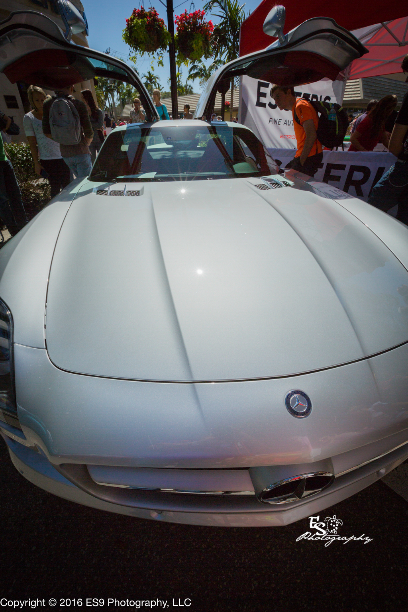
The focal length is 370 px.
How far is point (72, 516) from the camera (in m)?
1.54
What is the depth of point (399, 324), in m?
1.47
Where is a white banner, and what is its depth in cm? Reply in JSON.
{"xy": [345, 169], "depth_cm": 392.8}
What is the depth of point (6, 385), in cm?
137.1
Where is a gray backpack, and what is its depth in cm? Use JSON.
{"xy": [65, 122], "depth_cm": 327.7}
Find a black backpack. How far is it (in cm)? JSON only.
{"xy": [329, 123], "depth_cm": 315.5}
